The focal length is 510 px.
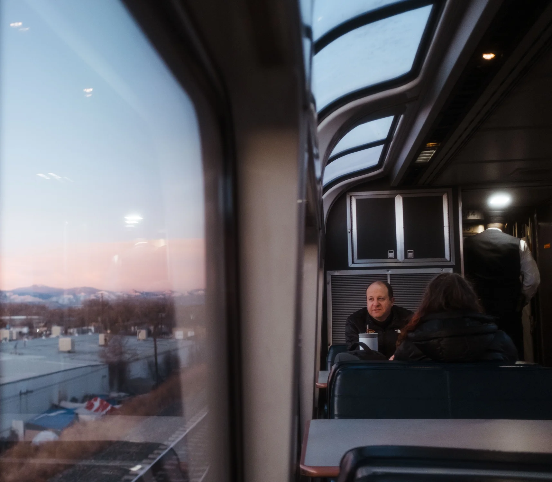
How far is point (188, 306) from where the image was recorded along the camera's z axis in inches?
56.5

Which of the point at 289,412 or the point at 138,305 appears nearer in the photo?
the point at 138,305

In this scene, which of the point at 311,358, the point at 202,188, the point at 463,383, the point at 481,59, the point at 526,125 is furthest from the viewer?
the point at 311,358

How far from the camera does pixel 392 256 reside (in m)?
6.14

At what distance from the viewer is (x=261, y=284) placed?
1670mm

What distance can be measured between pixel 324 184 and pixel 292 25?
182 inches

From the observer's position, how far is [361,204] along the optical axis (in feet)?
20.6

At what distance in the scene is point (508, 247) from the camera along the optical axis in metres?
6.82

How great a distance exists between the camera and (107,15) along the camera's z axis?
98cm

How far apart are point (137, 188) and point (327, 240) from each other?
522 cm

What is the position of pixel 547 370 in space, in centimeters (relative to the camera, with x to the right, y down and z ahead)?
(117, 56, 220)

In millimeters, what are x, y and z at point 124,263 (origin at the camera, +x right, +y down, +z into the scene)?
(-301, 44, 1018)

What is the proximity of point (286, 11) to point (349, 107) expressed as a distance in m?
2.51

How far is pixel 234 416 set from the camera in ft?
5.50

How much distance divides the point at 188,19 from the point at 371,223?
522 centimetres

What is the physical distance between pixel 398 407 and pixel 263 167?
1288 millimetres

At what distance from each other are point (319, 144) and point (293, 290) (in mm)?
1719

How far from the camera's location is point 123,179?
1.03m

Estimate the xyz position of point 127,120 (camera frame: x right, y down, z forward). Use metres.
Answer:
(-0.31, -0.25, 1.06)

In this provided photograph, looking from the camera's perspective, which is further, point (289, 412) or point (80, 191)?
point (289, 412)

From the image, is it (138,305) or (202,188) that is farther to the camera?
(202,188)

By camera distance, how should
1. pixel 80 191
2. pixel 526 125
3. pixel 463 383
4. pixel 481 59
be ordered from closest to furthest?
pixel 80 191
pixel 463 383
pixel 481 59
pixel 526 125

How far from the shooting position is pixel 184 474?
1.35m
